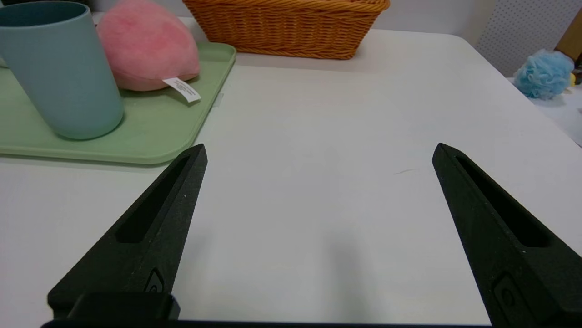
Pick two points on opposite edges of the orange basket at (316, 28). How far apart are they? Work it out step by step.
True size ≈ 23.9 cm
Edge pixels: (203, 29), (368, 29)
Size in pixels = 368 - 203 = 165 px
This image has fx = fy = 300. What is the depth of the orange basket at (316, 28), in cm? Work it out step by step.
Distance = focal length * true size / size in pixels = 300 * 23.9 / 165 = 43.5 cm
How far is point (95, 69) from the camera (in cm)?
25.5
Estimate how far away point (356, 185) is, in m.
0.255
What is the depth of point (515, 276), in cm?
7.0
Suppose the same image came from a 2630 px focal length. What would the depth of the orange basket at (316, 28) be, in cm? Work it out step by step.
Distance = focal length * true size / size in pixels = 2630 * 23.9 / 165 = 381.0 cm
